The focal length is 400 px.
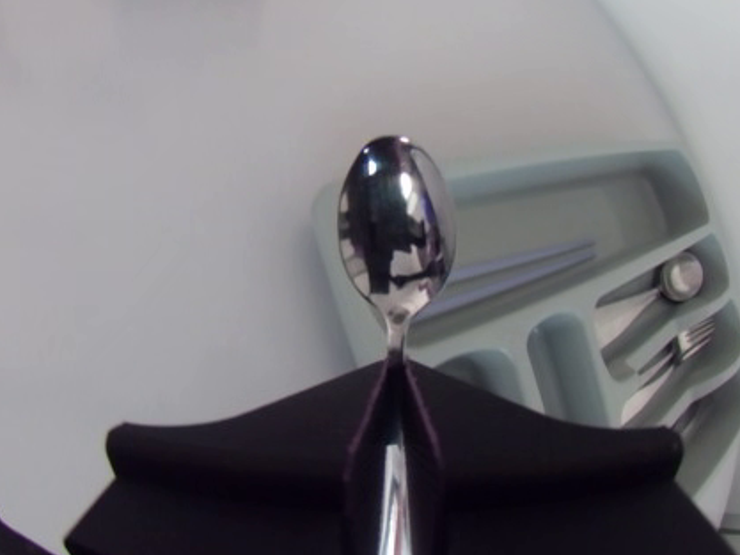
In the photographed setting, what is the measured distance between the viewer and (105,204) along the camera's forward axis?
171 mm

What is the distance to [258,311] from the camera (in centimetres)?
18.8

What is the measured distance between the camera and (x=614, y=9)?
0.426 metres

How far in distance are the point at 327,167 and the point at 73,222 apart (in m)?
0.143

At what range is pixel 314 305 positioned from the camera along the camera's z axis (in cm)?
19.8

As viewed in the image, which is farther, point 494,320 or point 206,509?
point 494,320

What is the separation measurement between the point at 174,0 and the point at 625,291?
15.81 inches

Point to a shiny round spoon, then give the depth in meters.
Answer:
(394,231), 0.090 meters

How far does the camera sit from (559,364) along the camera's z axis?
208 millimetres

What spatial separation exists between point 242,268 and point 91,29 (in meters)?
0.204

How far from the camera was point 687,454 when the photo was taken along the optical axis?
0.243 meters

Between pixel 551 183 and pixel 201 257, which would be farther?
pixel 551 183

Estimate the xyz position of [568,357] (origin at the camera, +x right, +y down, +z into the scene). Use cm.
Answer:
(11.0, 4.6, 20.3)

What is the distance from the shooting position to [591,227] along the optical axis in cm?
27.9

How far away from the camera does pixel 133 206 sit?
0.581ft

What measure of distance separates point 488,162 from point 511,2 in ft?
0.910

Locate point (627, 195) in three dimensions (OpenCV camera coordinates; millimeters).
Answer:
(233, -73, 309)

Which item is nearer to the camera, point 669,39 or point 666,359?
point 666,359
